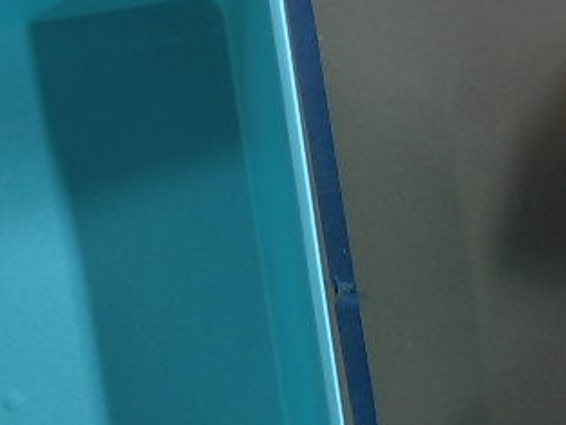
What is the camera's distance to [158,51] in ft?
1.120

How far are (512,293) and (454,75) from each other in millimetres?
93

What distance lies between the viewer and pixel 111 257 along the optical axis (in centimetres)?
34.0

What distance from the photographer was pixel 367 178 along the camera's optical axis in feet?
1.151

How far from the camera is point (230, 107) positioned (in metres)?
0.344

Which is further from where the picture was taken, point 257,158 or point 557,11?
point 557,11

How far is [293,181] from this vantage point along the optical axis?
249 mm

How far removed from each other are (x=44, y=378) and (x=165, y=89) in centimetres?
12.9

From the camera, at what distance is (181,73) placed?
0.342 meters

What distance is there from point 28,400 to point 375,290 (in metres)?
0.151

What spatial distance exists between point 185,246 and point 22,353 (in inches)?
3.17

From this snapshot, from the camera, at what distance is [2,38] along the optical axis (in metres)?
0.336

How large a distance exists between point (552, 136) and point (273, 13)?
161 mm

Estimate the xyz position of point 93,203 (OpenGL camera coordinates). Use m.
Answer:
(-0.077, 0.004, -0.339)

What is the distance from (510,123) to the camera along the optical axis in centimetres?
35.5

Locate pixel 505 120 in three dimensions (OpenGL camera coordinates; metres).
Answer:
(0.089, 0.037, -0.355)

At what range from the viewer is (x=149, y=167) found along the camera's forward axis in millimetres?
341

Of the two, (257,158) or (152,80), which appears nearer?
(257,158)

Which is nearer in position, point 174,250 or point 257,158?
point 257,158

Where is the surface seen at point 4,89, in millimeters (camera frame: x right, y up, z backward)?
(-112, 50, -336)

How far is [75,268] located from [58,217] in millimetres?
22
